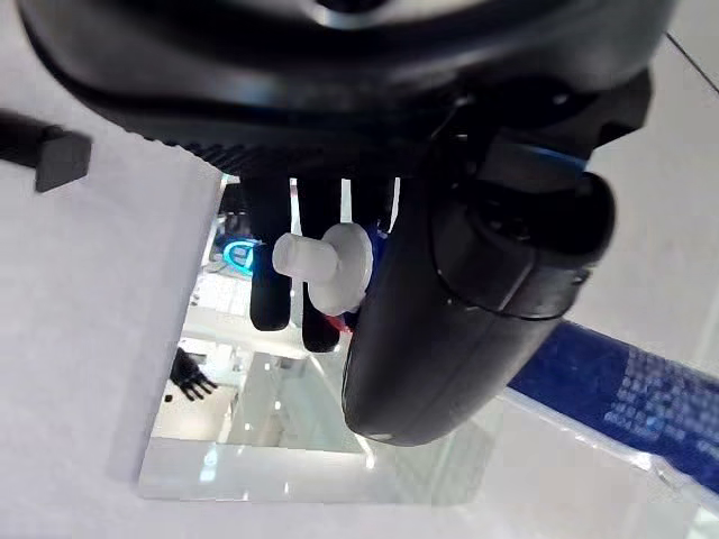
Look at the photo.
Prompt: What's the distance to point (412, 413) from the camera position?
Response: 7.3 centimetres

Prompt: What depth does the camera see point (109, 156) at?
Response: 37.4 centimetres

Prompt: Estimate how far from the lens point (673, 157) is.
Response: 66.4 centimetres

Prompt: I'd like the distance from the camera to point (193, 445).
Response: 47.1 centimetres

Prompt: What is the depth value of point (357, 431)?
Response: 8.7 centimetres

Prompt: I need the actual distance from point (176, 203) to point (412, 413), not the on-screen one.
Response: 43.3 centimetres

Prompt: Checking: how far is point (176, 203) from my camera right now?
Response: 40.6 centimetres

